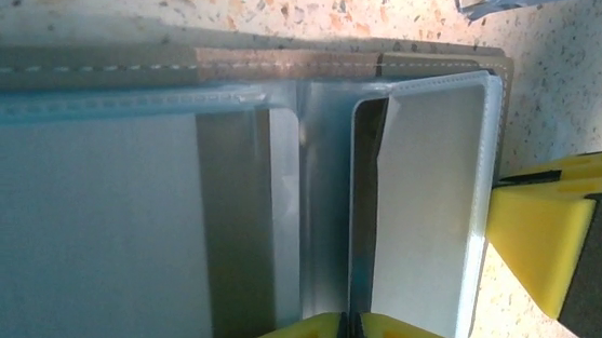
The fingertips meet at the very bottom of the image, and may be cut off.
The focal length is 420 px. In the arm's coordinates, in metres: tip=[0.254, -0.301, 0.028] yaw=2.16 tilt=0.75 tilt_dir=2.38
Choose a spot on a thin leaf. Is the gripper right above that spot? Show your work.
Thin leaf: pixel (348, 202)
Going straight down, the gripper lands at: (329, 317)
Gap right in the picture ≈ 0.007 m
Gap up in the picture ≈ 0.028 m
Picture right, in the arm's axes = (cos(yaw), sin(yaw)) = (cos(2.16), sin(2.16)) = (-0.556, 0.831)
Picture up, in the arm's axes = (-sin(yaw), cos(yaw)) = (-0.831, -0.556)
Move = gap right × picture right + gap up × picture up = 0.007 × (-0.556, 0.831) + 0.028 × (-0.831, -0.556) = (-0.027, -0.010) m
Goal = tip + move = (0.254, -0.301) + (-0.027, -0.010) = (0.227, -0.311) m
Distance to move = √((-0.027)² + (-0.010)²) = 0.029 m
Lined up (within 0.02 m)? 0.029 ≥ 0.02, so no
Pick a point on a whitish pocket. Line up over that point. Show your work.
Whitish pocket: pixel (427, 202)
Going straight down, the gripper lands at: (329, 317)
Gap right in the picture ≈ 0.033 m
Gap up in the picture ≈ 0.021 m
Picture right, in the arm's axes = (cos(yaw), sin(yaw)) = (cos(2.16), sin(2.16)) = (-0.556, 0.831)
Picture up, in the arm's axes = (-sin(yaw), cos(yaw)) = (-0.831, -0.556)
Move = gap right × picture right + gap up × picture up = 0.033 × (-0.556, 0.831) + 0.021 × (-0.831, -0.556) = (-0.036, 0.016) m
Goal = tip + move = (0.254, -0.301) + (-0.036, 0.016) = (0.218, -0.285) m
Distance to move = √((-0.036)² + 0.016²) = 0.039 m
Lined up before moving (within 0.02 m)? 0.039 ≥ 0.02, so no
